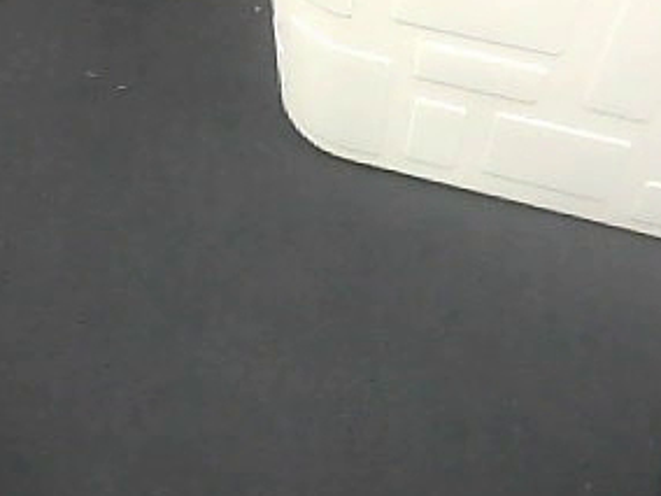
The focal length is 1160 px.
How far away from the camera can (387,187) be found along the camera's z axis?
1.267 ft

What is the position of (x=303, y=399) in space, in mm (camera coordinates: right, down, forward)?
(-8, 45, 346)

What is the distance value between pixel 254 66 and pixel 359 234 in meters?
0.078

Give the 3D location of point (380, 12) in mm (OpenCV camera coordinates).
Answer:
(14, -64, 314)

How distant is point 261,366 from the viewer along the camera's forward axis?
350 millimetres

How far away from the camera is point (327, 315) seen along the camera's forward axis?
36.1cm

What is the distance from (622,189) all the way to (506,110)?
0.048 metres

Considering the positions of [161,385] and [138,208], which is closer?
[161,385]

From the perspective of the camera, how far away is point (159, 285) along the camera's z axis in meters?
0.363

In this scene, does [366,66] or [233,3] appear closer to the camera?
[366,66]

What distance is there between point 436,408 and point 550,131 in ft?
0.288

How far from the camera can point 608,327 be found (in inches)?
14.29

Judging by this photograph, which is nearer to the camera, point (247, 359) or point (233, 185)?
point (247, 359)

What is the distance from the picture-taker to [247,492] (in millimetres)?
330

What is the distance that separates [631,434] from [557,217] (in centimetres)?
7.5

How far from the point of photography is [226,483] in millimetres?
331

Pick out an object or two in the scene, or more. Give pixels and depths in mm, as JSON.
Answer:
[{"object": "white bin", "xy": [652, 22], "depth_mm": 291}]

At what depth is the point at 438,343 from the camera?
357 millimetres
